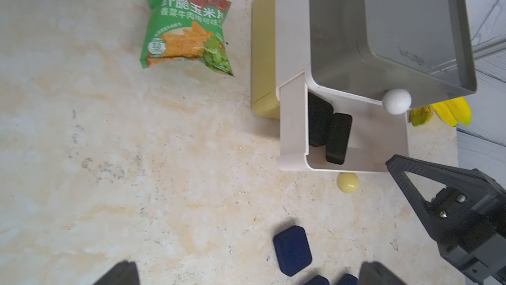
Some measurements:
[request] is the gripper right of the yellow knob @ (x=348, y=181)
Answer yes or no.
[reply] No.
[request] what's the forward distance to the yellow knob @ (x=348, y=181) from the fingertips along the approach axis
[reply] About 7.6 in.
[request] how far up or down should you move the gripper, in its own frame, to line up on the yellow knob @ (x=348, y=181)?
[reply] Down 4.3 in.
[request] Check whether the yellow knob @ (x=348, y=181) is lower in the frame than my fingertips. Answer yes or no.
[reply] No.
